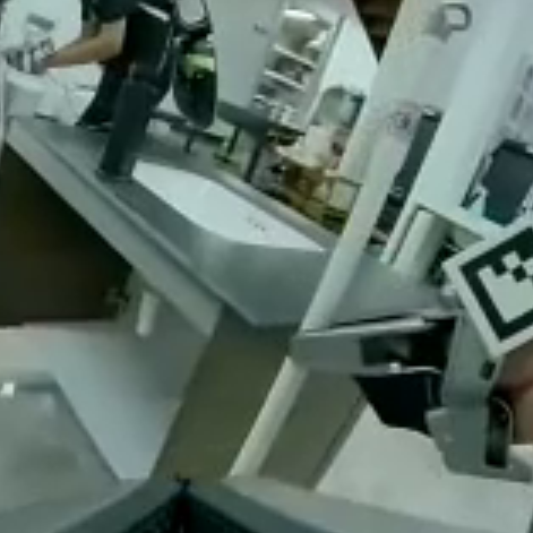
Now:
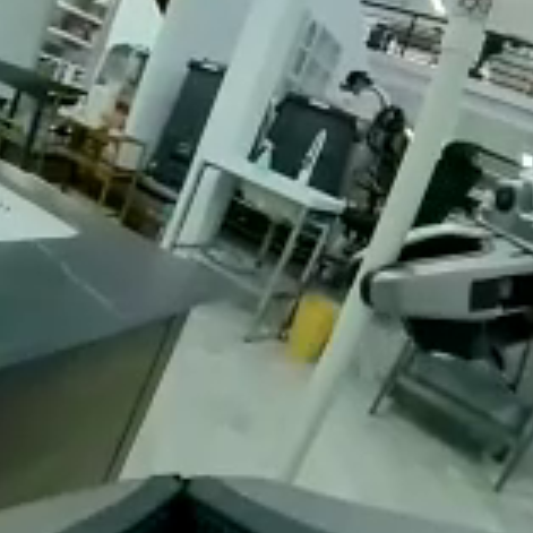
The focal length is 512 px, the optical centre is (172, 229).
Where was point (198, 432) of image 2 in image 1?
[391, 461]
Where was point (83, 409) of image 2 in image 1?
[324, 387]
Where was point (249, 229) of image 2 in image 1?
hidden
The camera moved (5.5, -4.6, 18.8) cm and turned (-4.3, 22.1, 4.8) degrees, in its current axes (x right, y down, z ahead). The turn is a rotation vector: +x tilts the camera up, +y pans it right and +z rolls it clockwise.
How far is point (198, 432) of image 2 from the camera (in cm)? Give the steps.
Same point in image 1: (391, 461)
Lens distortion: too large to triangulate
Depth ≈ 161.9 cm
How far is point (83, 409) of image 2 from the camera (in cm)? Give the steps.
Same point in image 1: (324, 387)
Lens distortion: too large to triangulate
Depth ≈ 59.9 cm
